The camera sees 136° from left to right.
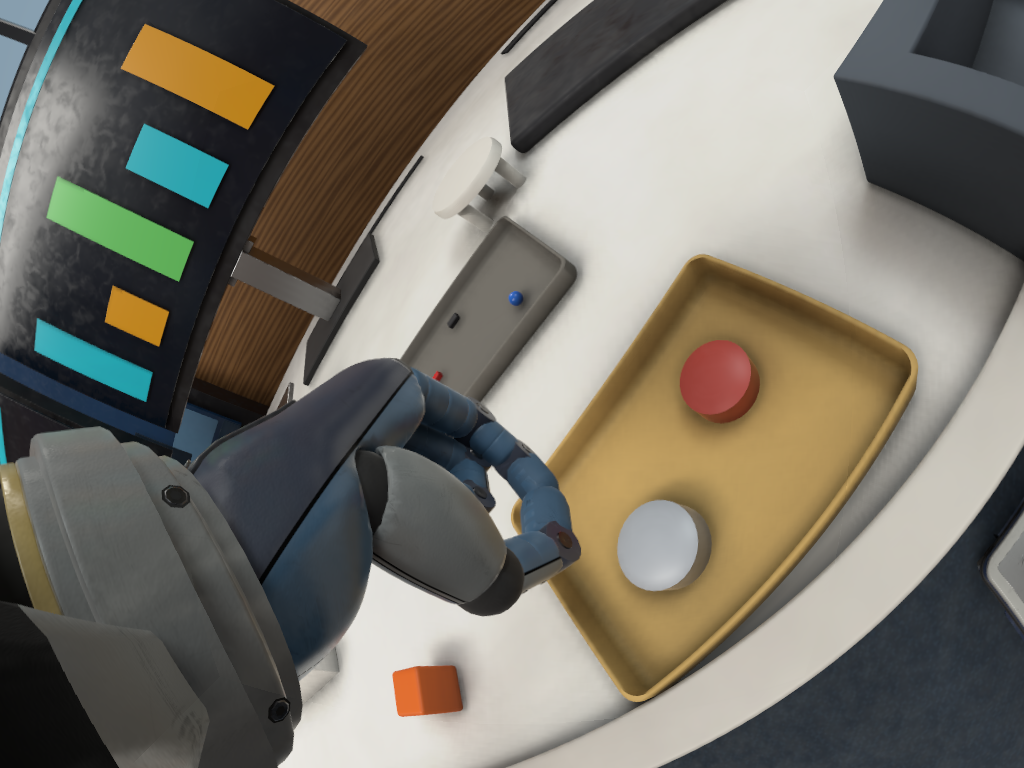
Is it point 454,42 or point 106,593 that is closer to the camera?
point 106,593

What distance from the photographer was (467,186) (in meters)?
0.388

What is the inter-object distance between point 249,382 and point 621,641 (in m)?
1.884

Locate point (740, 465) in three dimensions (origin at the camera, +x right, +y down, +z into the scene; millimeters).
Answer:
(100, 36, 169)

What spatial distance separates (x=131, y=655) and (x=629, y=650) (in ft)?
0.671

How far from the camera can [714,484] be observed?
0.576ft

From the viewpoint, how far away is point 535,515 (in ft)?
0.415

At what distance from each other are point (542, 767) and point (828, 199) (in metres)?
0.325

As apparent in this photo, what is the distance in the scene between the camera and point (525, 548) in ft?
0.344

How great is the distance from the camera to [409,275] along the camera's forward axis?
581 millimetres

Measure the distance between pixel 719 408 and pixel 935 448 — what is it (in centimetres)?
9.4

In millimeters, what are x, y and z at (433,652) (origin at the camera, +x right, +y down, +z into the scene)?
(-57, 197, 272)

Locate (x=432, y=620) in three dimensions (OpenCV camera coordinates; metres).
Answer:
(-0.059, 0.176, 0.286)

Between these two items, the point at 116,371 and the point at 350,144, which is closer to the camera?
the point at 116,371

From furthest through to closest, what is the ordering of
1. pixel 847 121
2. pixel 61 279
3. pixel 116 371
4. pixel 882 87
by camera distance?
pixel 116 371 → pixel 61 279 → pixel 847 121 → pixel 882 87

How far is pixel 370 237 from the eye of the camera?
0.828 meters

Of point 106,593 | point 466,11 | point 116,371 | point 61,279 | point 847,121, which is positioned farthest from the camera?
point 466,11

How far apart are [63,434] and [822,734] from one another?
1.032 meters

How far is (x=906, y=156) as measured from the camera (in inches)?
4.45

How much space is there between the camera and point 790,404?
0.526 feet

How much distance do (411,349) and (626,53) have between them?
38.9cm

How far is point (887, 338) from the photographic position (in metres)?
0.119

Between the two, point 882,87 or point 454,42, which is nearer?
point 882,87
